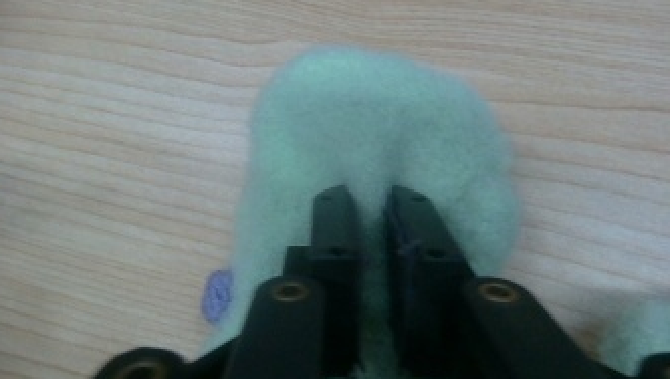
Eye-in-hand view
1. Where along the depth axis is the spot at pixel column 41, row 200, counting from the camera? Answer in a sentence.
From where the picture was taken, the spot at pixel column 41, row 200 is about 5.5 inches away.
2. Which of the spot at pixel column 305, row 146 or the spot at pixel column 97, row 69 is the shorter distance from the camera? Answer in a sentence.
In this photo, of the spot at pixel column 305, row 146 and the spot at pixel column 97, row 69, the one closer to the camera is the spot at pixel column 305, row 146.
3. Along the viewing direction, how far away is the spot at pixel column 668, row 138? Answer in a sentence.
The spot at pixel column 668, row 138 appears at a camera distance of 4.9 inches.
4. What distance separates the spot at pixel column 394, row 25 from the camera? Answer in a sentence.
Along the camera's viewing axis, the spot at pixel column 394, row 25 is 6.0 inches out.
5. Find the depth of the spot at pixel column 481, row 208. Answer in a sentence.
Looking through the camera, the spot at pixel column 481, row 208 is about 4.0 inches away.
6. Find the distance between the spot at pixel column 626, row 244 and the camera. Answer in a sentence.
The camera sees the spot at pixel column 626, row 244 at a depth of 4.5 inches.
7. Report the point-to-point distance between the spot at pixel column 97, row 69 and the spot at pixel column 626, row 244. Answer in a sentence.
A straight line from the spot at pixel column 97, row 69 to the spot at pixel column 626, row 244 would be 7.0 inches long.
